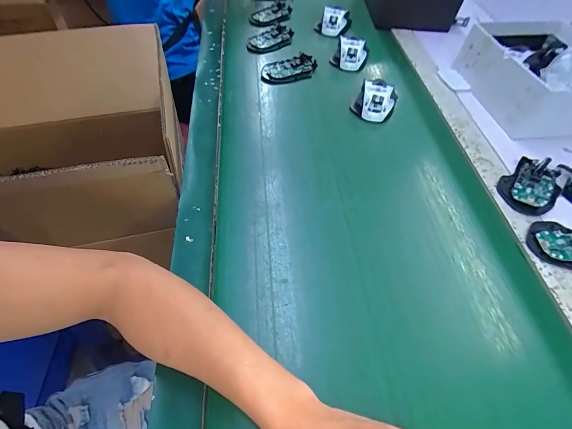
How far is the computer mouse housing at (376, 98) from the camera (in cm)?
57.7
